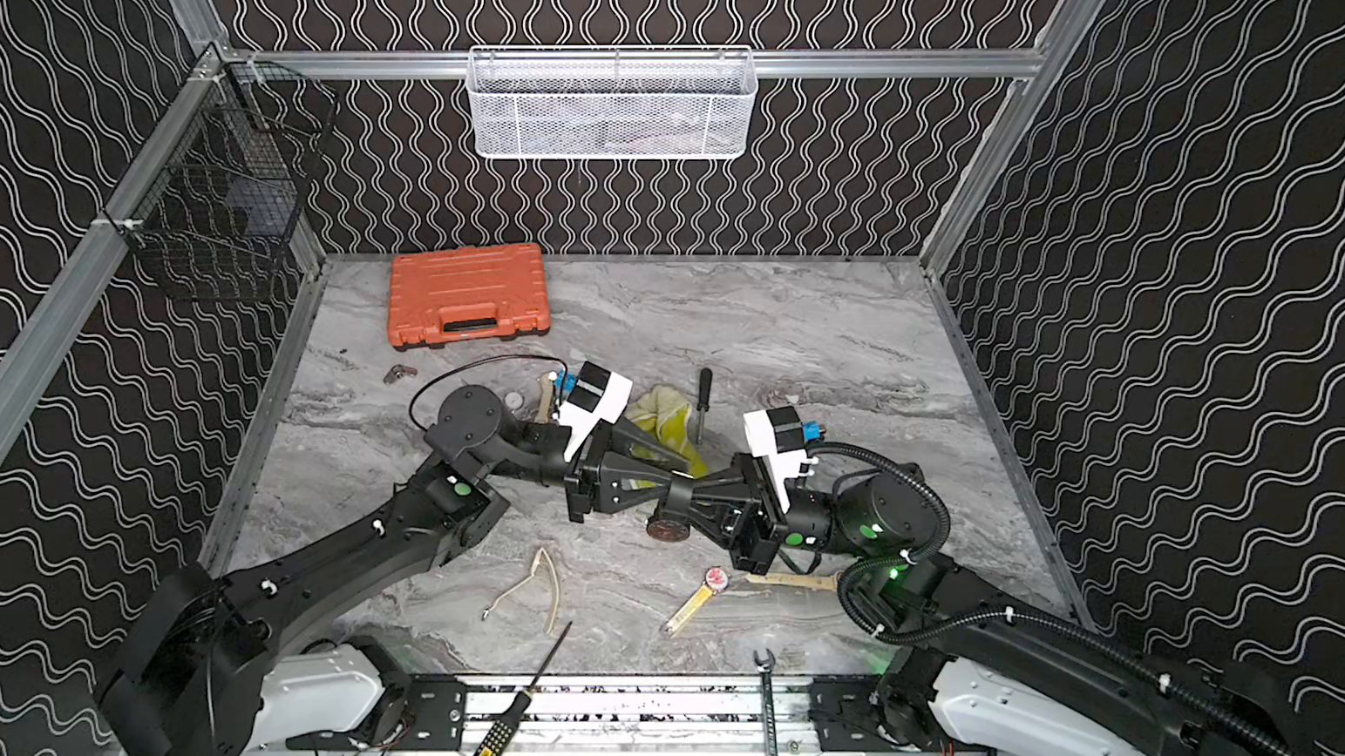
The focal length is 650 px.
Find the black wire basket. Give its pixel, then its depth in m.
(213, 208), 0.960 m
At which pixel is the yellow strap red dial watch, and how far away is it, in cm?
(716, 579), 85.7 cm
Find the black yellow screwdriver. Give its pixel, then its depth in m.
(495, 744), 0.722 m
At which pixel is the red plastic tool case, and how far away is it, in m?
(498, 293), 1.127 m
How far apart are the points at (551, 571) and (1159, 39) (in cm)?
98.7
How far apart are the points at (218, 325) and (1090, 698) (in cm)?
108.1
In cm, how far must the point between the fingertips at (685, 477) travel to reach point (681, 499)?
2.6
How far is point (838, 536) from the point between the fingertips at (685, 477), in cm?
15.2
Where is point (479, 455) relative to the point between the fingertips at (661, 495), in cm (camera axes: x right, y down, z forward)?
-16.2, -4.4, -3.8
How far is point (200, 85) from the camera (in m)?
0.895
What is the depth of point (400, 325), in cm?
106.7
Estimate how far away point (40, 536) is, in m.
0.648
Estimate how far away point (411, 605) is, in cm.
84.6
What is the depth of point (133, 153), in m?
0.785
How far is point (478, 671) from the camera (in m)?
0.797
